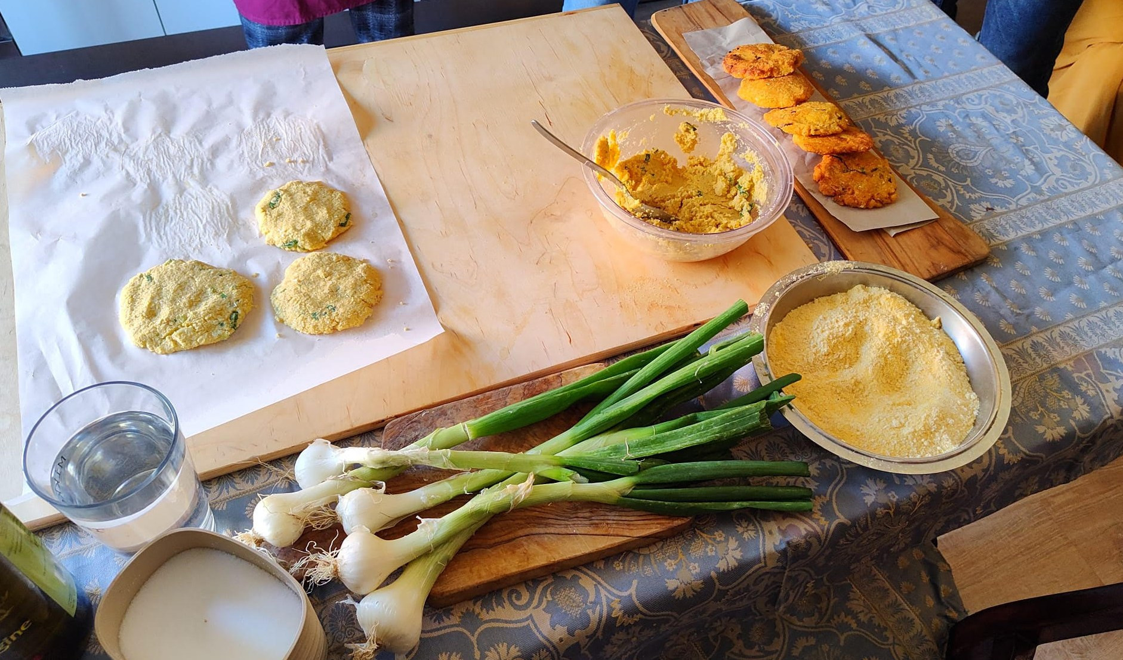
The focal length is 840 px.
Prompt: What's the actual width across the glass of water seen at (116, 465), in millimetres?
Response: 88 mm

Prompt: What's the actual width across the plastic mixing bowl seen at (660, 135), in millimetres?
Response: 183 mm

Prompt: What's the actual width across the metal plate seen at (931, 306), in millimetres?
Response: 191 mm

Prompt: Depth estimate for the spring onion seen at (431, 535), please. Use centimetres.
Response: 48.8 cm

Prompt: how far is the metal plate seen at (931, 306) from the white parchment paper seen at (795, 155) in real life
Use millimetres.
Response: 212 mm

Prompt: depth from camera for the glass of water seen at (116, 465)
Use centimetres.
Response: 48.6 cm

